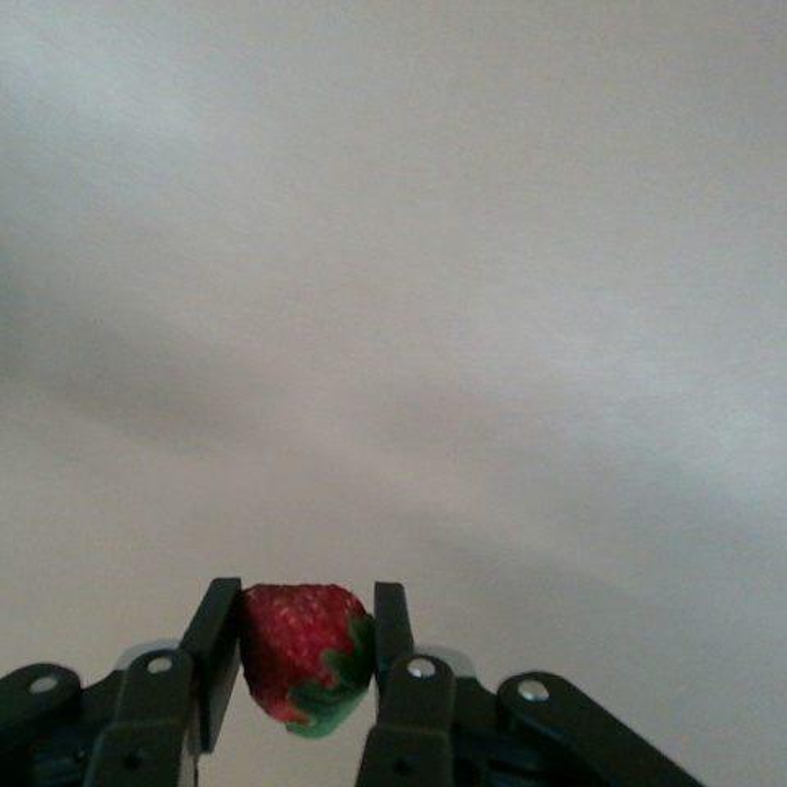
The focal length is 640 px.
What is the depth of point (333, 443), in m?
0.297
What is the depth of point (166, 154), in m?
0.275
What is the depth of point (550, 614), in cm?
31.2
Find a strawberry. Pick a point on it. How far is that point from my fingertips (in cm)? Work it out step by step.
Where the fingertips would meet: at (306, 640), depth ~ 16.4 cm
Strawberry: at (305, 635), depth ~ 12.9 cm
Forward = object depth - fingertip depth = 12.9 - 16.4 = -3.5 cm
Right of the fingertips ~ 0.2 cm
Down from the fingertips ~ -1.4 cm
Distance = sqrt(forward**2 + right**2 + down**2) = sqrt((-3.5)**2 + 0.2**2 + (-1.4)**2) = 3.8 cm
